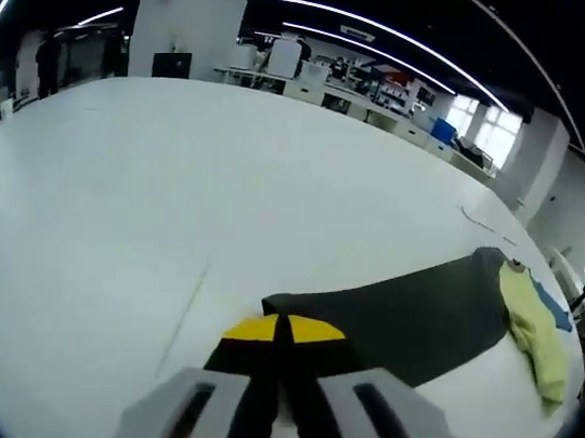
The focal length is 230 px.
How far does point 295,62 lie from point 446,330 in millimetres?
2197

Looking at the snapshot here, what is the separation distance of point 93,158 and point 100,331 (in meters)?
0.25

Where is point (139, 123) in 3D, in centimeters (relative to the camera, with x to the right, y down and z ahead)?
(-28.0, -17.7, 32.4)

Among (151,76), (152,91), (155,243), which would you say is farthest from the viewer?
(151,76)

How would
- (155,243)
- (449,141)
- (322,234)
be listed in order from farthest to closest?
1. (449,141)
2. (322,234)
3. (155,243)

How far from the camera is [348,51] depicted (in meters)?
5.14

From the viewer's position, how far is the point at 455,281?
205 millimetres

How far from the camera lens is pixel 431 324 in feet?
0.50

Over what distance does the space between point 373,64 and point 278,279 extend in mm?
7210

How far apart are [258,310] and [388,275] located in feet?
0.41

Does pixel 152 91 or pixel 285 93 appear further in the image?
pixel 285 93

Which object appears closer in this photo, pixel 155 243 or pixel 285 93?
pixel 155 243

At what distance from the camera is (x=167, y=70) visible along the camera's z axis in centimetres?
150.2

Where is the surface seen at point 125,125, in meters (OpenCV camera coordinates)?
(-0.302, -0.172, 0.307)

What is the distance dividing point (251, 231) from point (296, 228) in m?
0.04

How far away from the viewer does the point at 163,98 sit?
0.49m

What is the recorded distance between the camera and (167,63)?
4.783 ft

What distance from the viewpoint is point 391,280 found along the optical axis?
0.19 m

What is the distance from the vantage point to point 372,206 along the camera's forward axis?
29.3cm

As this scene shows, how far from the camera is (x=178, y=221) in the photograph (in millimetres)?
179

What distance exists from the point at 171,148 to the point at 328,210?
0.745 ft

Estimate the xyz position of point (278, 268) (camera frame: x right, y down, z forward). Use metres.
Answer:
(-0.010, 0.038, 0.172)

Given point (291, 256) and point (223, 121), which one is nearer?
point (291, 256)
